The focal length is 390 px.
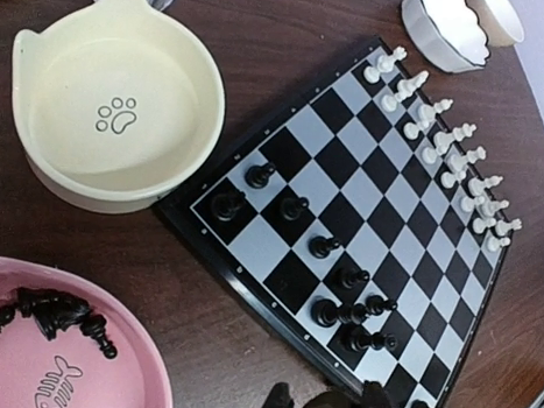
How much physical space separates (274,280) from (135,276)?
8.7 cm

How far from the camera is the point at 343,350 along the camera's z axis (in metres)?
0.26

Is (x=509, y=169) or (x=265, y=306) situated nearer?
(x=265, y=306)

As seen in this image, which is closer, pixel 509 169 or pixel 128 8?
pixel 128 8

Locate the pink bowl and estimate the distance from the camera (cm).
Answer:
(126, 382), 19.6 cm

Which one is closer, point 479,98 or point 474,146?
point 474,146

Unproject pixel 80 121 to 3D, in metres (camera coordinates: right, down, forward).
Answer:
(-0.118, -0.049, 0.219)

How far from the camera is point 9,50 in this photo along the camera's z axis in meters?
0.21

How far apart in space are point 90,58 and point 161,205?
0.358 feet

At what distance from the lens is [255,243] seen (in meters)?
0.25

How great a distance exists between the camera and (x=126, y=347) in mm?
200

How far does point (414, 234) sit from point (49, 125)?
28.6 cm

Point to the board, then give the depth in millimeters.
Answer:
(405,245), 309 millimeters

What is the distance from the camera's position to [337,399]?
85 mm

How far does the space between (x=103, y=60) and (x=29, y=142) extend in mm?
84

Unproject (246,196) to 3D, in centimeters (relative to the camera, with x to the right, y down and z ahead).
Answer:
(-1.7, -0.5, 25.3)

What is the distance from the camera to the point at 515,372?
0.37 meters

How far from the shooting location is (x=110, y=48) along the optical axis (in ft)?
0.77

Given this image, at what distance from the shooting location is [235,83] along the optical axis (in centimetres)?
29.0
